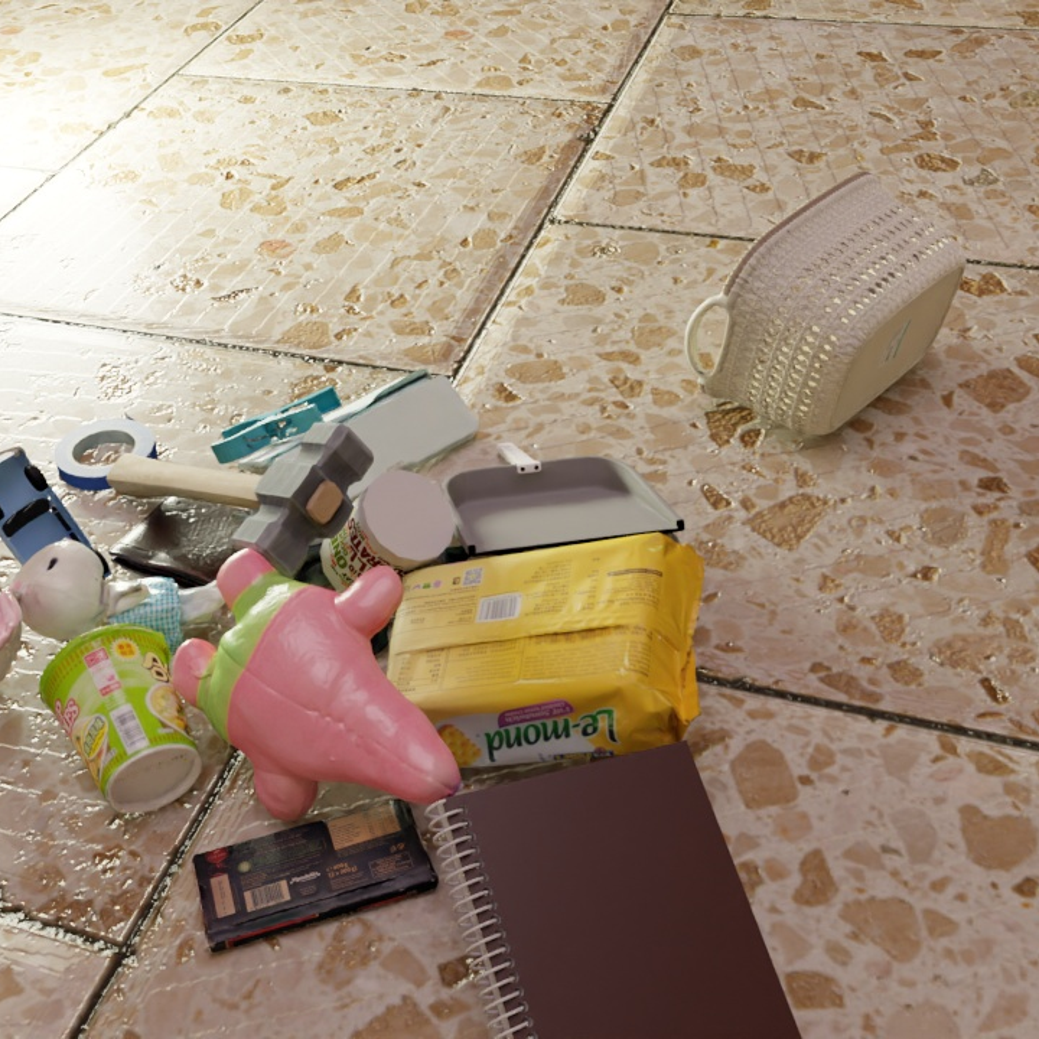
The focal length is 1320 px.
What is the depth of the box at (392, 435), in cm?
121.7
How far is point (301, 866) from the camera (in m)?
0.86
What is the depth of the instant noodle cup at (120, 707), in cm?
94.2
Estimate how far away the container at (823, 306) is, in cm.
119.7
